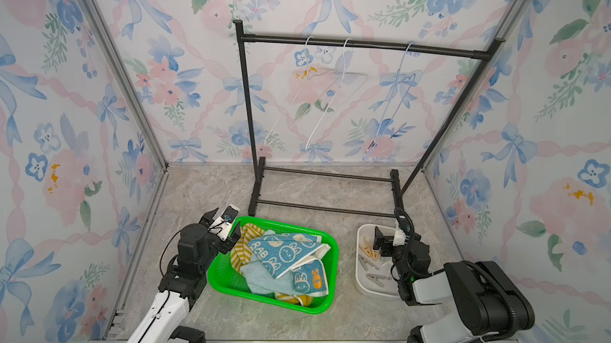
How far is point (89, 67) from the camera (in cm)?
79.7
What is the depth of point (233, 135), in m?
1.163
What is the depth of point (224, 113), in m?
1.076
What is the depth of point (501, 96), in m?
0.853
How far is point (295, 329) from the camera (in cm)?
80.9
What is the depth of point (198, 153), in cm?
123.4
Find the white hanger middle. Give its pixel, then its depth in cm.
(343, 81), 97.5 cm
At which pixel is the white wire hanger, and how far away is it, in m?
(322, 149), 1.218 m
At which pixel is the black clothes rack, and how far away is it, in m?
(255, 202), 1.084 m
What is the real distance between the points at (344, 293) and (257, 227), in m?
0.354
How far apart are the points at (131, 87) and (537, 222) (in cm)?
130.3
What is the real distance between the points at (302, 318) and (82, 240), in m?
0.665
